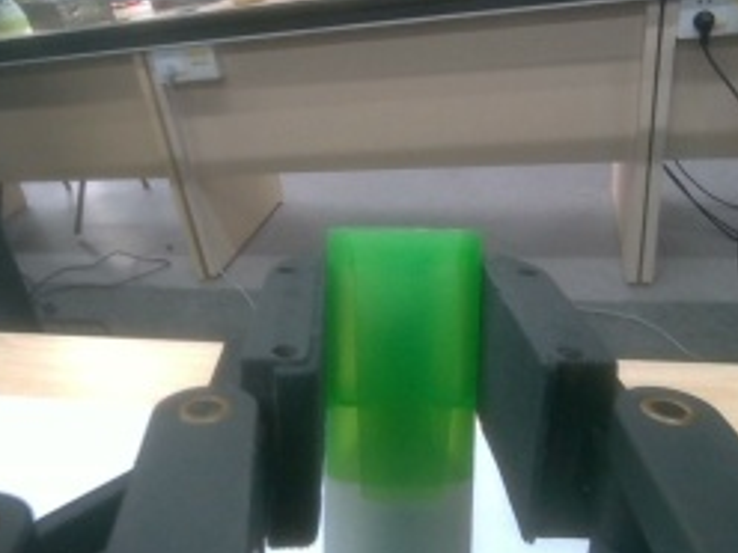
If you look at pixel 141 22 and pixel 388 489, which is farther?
pixel 141 22

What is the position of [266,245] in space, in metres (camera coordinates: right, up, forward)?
(-0.320, 0.097, 1.997)

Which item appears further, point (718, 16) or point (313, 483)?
point (718, 16)

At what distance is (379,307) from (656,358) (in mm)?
1442

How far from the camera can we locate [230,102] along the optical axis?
5.142 feet

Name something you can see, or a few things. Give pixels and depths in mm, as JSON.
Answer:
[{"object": "green cap", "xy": [400, 396], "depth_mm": 94}]

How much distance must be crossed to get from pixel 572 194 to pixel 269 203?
97.5cm

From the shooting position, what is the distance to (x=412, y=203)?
2.139m

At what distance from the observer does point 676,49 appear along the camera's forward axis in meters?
1.311

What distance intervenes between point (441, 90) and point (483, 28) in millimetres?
160

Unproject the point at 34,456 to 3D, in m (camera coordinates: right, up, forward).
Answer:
(-0.206, -0.111, 0.389)

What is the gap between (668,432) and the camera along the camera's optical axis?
0.223 ft

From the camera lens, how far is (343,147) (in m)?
1.572

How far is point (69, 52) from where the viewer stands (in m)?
1.160

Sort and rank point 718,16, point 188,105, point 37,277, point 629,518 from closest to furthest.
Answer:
1. point 629,518
2. point 718,16
3. point 188,105
4. point 37,277

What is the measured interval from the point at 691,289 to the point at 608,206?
469 mm

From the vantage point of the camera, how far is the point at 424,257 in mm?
91

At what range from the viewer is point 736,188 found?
1915mm
